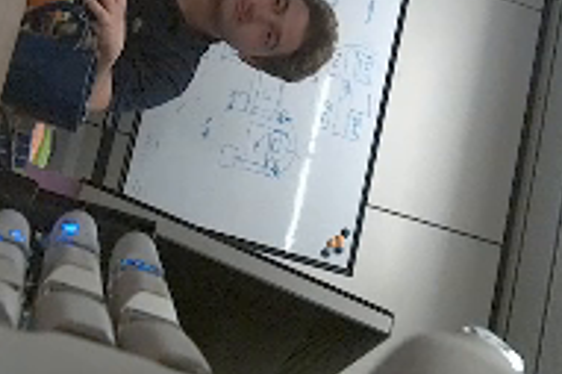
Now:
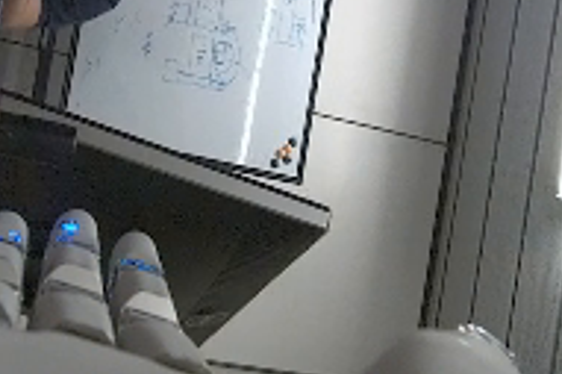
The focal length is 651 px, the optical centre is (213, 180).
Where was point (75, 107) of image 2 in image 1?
[132, 188]
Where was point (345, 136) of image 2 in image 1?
[398, 230]
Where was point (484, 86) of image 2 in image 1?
[542, 188]
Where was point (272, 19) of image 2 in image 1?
[327, 110]
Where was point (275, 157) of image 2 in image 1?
[326, 247]
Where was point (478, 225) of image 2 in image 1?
[535, 331]
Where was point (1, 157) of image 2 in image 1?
hidden
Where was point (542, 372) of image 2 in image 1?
out of view
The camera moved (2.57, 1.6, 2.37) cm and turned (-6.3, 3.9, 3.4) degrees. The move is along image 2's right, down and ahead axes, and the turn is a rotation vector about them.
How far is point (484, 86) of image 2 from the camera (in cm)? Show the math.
Same point in image 1: (542, 188)
Lens distortion: small, but non-square pixels can throw off triangulation
Estimated depth ≈ 228.4 cm
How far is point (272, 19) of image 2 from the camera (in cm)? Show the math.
Same point in image 1: (327, 110)
Lens distortion: small, but non-square pixels can throw off triangulation
Estimated depth ≈ 206.8 cm
